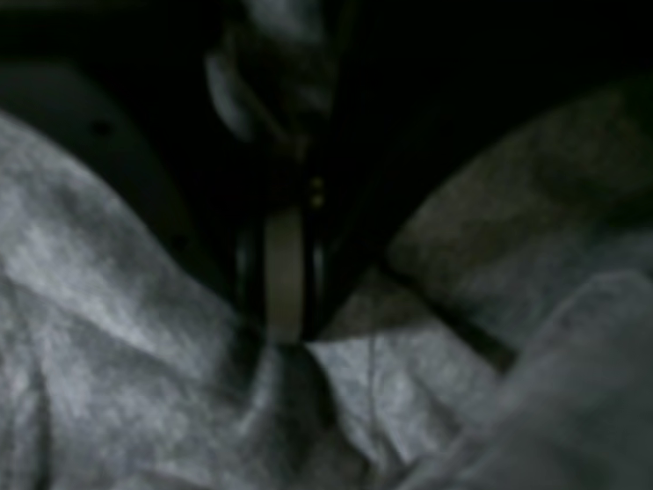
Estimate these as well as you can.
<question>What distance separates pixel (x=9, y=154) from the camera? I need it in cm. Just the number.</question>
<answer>10.4</answer>
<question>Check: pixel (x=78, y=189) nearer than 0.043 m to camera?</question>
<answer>Nope.</answer>
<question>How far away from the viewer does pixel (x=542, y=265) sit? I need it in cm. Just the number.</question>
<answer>11.9</answer>
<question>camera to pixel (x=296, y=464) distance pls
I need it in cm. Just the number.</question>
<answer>10.7</answer>
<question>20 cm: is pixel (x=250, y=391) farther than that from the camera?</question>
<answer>Nope.</answer>
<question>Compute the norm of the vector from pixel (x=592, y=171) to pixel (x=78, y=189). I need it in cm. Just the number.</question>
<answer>11.8</answer>
